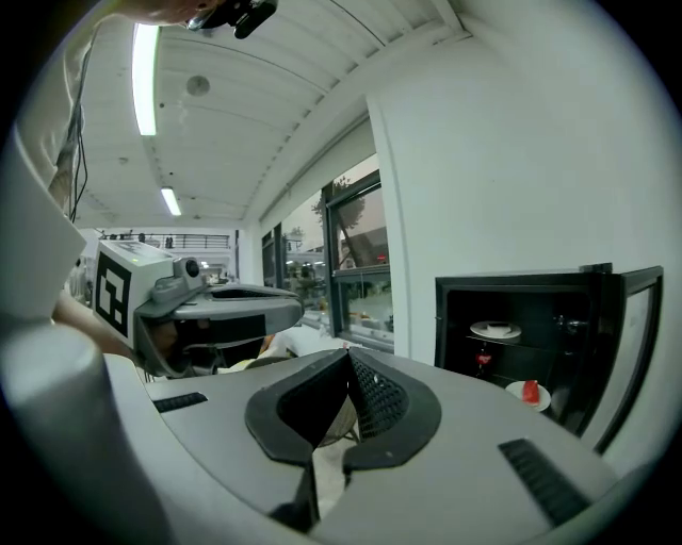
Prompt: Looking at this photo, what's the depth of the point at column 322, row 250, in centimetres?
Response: 181 cm

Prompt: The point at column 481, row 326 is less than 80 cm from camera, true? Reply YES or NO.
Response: YES

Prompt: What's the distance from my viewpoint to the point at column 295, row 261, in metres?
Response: 2.34 m

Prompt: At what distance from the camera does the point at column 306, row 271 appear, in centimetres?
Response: 212 cm

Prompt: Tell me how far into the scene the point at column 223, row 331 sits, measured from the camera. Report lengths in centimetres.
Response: 10 cm

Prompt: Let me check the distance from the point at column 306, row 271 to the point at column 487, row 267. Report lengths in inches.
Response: 76 in

